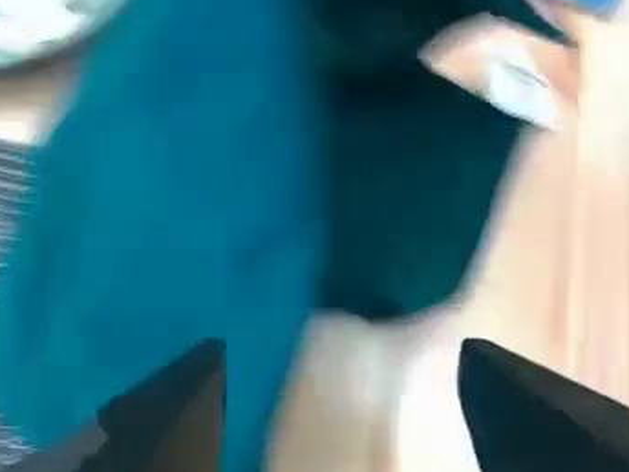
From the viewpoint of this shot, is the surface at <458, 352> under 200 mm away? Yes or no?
no
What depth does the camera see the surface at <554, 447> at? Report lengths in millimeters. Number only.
75
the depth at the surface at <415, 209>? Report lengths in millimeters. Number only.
313
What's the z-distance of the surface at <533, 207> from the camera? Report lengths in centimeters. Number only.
32
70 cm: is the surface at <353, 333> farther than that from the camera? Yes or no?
no
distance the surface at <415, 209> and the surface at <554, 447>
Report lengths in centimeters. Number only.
24
